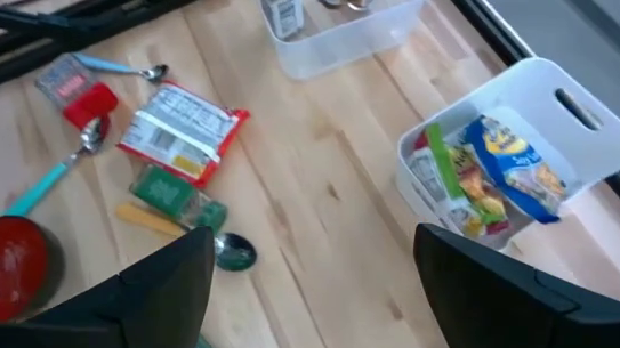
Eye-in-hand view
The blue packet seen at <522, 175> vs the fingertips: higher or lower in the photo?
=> higher
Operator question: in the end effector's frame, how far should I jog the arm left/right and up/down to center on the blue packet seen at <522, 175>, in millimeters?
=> right: 201 millimeters, then down: 56 millimeters
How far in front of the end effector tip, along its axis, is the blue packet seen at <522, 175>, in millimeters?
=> 219 millimeters
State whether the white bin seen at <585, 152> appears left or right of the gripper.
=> right
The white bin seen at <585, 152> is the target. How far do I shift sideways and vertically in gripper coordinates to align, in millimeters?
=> right: 304 millimeters, then down: 52 millimeters
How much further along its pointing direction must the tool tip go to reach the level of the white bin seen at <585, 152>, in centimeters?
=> 28.0 centimeters
